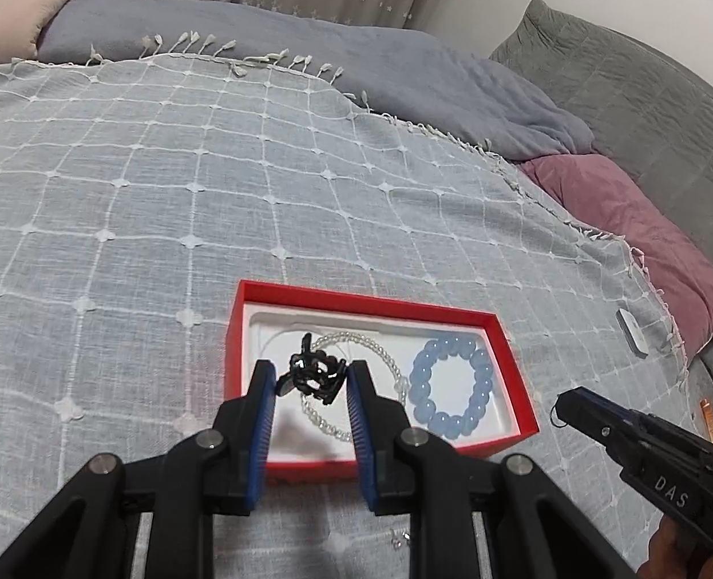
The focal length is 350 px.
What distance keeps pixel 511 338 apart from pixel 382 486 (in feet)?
0.97

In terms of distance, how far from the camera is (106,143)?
0.905 ft

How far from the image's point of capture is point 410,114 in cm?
64.2

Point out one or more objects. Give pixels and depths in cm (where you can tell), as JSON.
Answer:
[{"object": "blue bead bracelet", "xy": [451, 385]}, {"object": "red box", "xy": [370, 305], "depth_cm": 20.2}, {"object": "earring", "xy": [399, 538], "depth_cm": 16.7}, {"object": "pearl chain", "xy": [383, 352]}, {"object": "pink pillow", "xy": [627, 219]}]

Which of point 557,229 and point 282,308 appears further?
point 557,229

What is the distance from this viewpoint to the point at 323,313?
0.19m

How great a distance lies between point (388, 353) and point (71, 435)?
0.604ft

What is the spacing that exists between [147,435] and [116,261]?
4.98 inches

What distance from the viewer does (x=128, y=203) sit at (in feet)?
0.79

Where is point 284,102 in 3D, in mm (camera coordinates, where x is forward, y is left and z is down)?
(498, 107, -299)

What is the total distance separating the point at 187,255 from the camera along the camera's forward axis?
0.766ft

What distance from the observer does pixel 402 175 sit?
1.564 ft

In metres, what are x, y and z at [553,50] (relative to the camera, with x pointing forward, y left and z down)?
(1.033, -0.852, -0.956)

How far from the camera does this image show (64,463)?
0.12 metres

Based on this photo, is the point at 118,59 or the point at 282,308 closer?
the point at 282,308

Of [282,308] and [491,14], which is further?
[491,14]

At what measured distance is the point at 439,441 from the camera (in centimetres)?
8.0

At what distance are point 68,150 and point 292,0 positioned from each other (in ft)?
6.63
